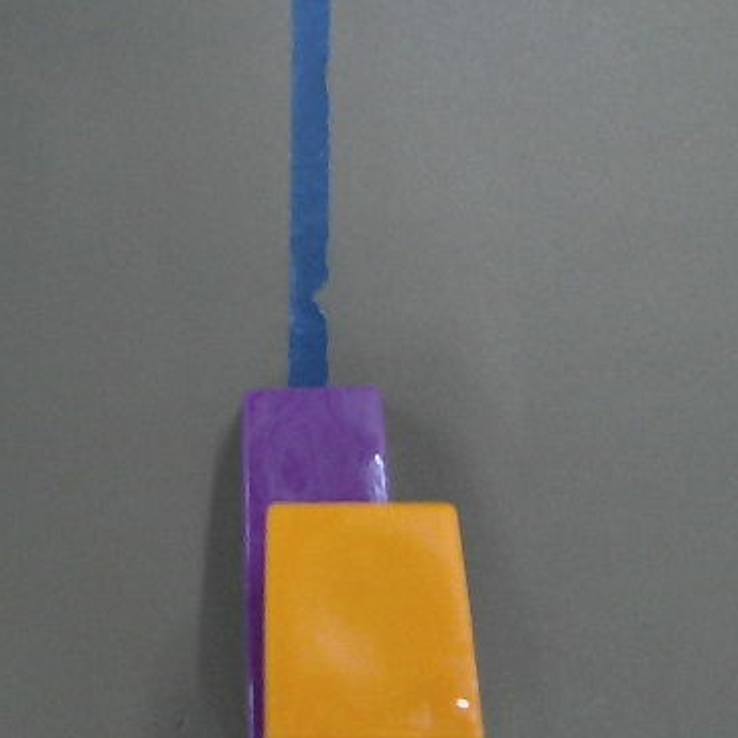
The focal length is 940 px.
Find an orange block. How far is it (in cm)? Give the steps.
Position in the image: (372, 668)
Edges: (266, 653), (473, 653)
Size in pixels = 473 - 266 = 207 px
Actual size ≈ 3.4 cm
Depth = focal length * actual size / size in pixels = 940 * 3.4 / 207 = 15.4 cm
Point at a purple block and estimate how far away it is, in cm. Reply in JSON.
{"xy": [313, 440], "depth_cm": 20.4}
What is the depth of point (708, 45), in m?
0.242
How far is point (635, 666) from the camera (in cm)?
22.2
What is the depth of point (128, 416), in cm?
23.0
